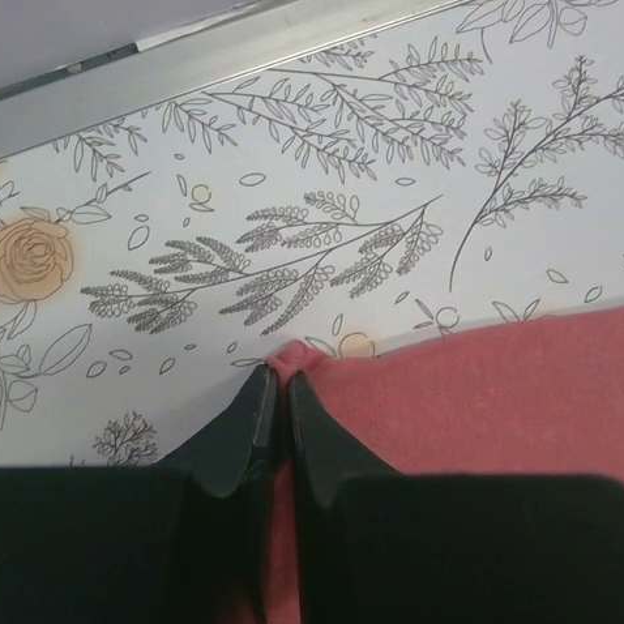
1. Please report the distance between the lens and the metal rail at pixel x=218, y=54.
About 0.173 meters.
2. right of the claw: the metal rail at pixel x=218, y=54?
No.
